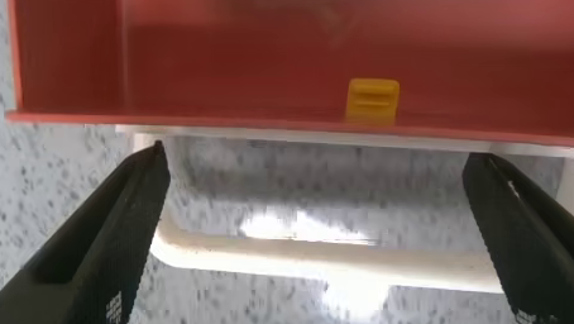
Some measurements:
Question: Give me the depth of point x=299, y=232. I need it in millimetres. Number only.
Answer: 181

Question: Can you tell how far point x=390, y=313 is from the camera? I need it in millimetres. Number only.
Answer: 185

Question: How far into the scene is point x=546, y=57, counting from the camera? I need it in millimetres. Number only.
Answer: 154

